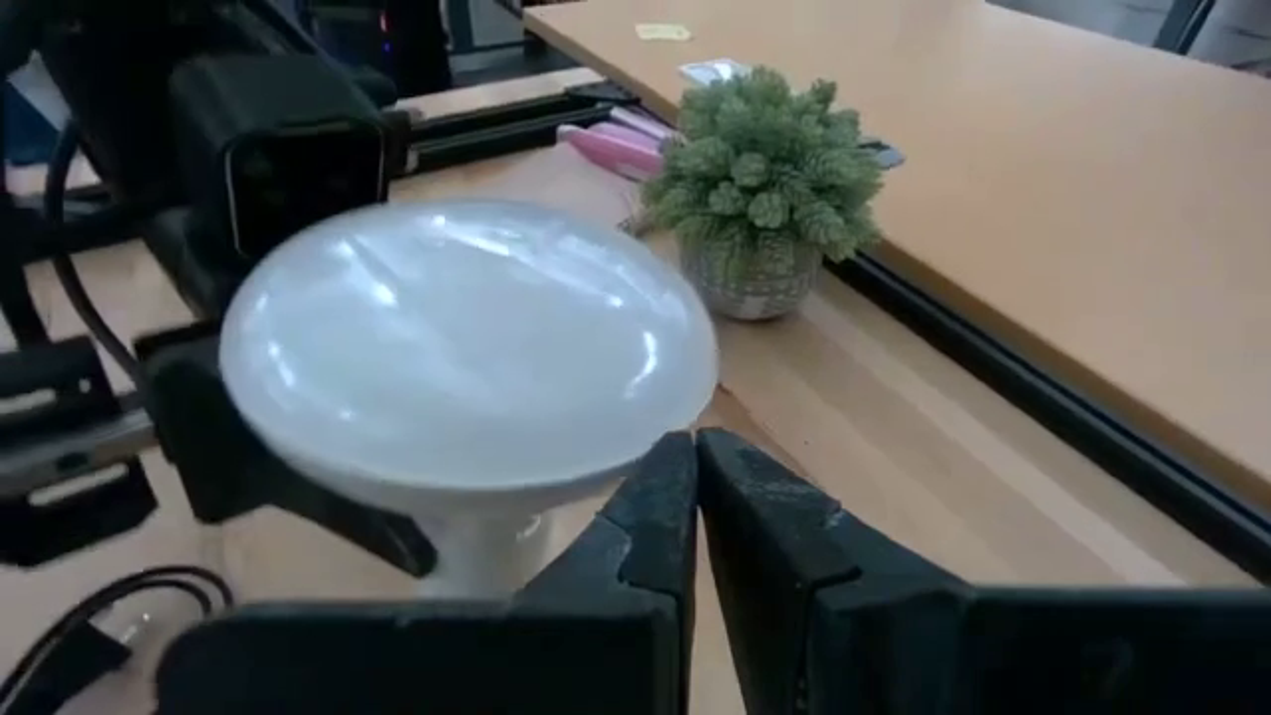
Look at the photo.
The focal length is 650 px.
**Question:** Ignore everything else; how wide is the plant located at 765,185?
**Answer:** 12.4 centimeters.

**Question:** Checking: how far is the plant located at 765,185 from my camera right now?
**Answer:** 36.6 centimeters.

